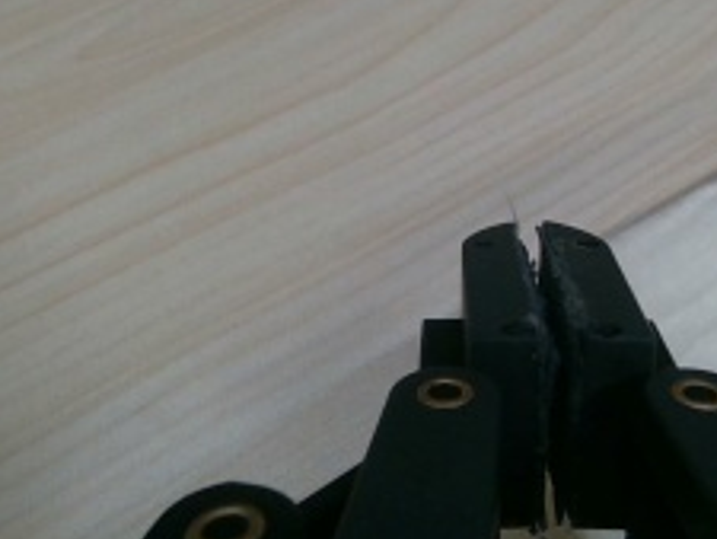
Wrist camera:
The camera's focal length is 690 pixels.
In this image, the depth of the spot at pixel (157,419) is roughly 160 mm.
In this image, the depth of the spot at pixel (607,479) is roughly 78 mm.
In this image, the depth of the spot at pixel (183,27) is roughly 216 mm.
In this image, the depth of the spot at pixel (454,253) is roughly 168 mm.
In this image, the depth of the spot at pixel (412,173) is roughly 181 mm.
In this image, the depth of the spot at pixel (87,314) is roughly 175 mm.
